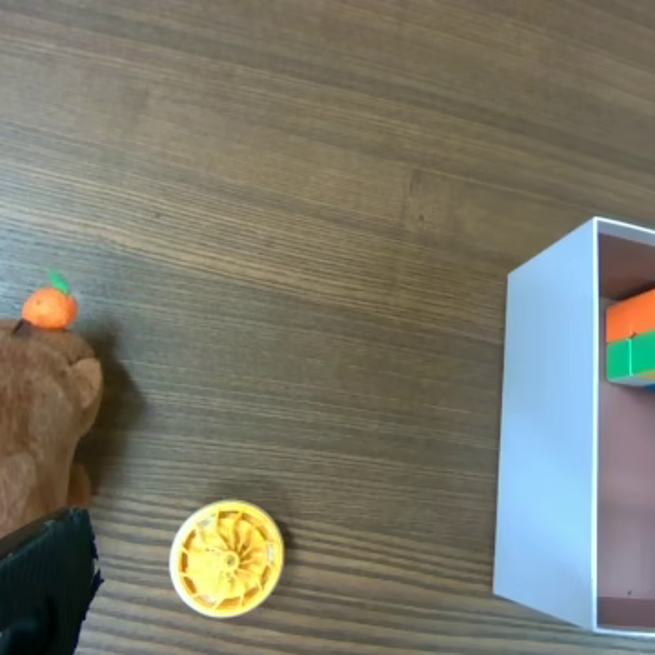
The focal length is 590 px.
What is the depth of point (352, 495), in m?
0.317
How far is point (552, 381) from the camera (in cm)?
30.0
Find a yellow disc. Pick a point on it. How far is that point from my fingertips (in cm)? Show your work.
Where the fingertips would meet: at (374, 537), depth ≈ 9.5 cm
Yellow disc: at (226, 555), depth ≈ 27.0 cm
Ahead = object depth - fingertip depth = 27.0 - 9.5 = 17.5 cm
Right of the fingertips ≈ -7.0 cm
Down from the fingertips ≈ 7.0 cm
Total distance = √(ahead² + right² + down²) = √(17.5² + (-7.0)² + 7.0²) = 20.1 cm
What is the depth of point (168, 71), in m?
0.348
